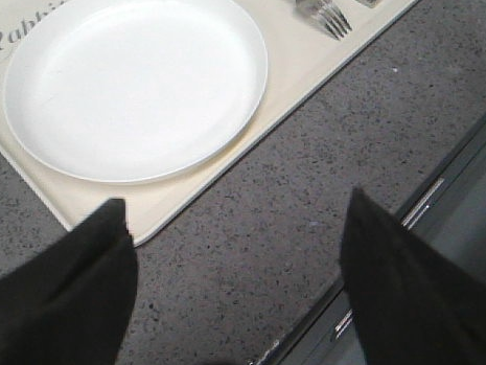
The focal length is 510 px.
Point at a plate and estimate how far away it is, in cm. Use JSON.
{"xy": [139, 78], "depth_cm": 37.5}
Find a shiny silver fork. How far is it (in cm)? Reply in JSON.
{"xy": [316, 5], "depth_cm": 39.4}
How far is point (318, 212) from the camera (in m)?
0.314
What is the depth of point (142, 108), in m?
0.360
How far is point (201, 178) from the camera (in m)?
0.327
